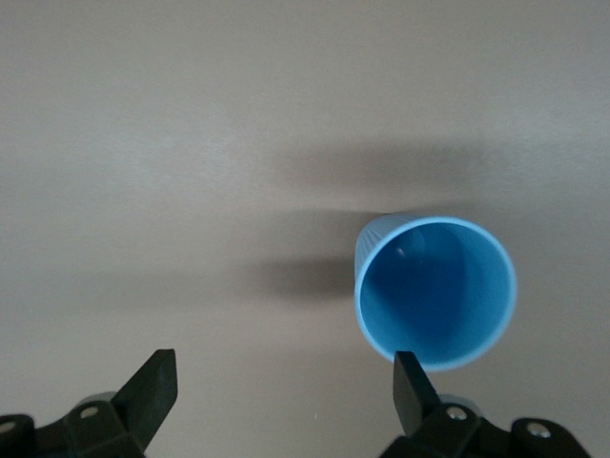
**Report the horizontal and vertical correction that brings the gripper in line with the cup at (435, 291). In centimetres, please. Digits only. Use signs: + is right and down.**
[10.0, -1.2]

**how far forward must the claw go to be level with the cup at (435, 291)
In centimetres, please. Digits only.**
9.8

